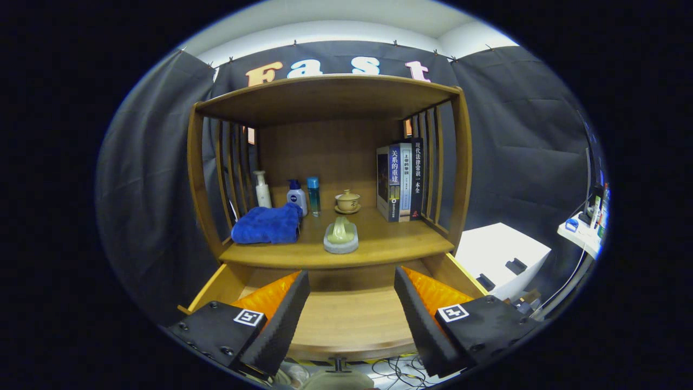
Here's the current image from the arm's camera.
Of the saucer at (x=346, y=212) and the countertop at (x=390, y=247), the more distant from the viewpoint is the saucer.
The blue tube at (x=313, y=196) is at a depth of 56 centimetres.
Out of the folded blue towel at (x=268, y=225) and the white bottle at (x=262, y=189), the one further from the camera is the white bottle.
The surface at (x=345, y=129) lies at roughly 58 centimetres from the camera.
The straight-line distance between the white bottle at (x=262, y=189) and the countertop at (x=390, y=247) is 43 centimetres.
